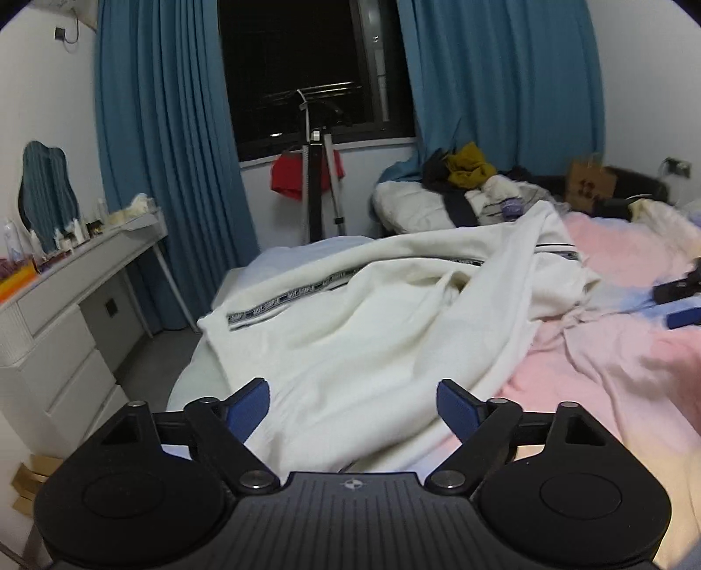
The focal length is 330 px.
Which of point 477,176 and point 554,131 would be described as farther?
point 554,131

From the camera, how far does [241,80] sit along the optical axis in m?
1.514

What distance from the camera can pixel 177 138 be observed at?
1.471 m

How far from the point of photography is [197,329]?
1.883 metres

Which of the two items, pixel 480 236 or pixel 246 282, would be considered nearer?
pixel 480 236

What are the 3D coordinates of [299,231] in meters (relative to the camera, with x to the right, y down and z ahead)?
(-0.322, -0.428, 1.865)

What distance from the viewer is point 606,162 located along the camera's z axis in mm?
1667

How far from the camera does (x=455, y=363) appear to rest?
31.3 cm

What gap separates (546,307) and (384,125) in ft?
5.461

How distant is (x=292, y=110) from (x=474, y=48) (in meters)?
1.122

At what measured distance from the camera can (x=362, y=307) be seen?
0.472 meters

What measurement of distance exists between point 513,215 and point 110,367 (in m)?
2.174

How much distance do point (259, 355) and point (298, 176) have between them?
1.326 m

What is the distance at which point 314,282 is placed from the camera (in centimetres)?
49.2

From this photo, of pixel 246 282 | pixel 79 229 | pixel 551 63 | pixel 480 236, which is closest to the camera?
pixel 480 236

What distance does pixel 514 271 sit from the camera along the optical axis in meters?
0.412

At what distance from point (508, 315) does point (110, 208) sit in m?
2.158

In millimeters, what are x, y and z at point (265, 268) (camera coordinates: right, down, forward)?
(-187, -77, 672)

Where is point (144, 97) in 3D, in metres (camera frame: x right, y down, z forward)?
(-1.215, -1.202, 1.321)

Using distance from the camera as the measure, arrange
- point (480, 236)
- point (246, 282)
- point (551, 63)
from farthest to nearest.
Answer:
point (551, 63) > point (246, 282) > point (480, 236)

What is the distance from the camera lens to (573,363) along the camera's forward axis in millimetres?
353

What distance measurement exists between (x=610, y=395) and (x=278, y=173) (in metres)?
1.568

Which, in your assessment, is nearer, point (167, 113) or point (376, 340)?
point (376, 340)
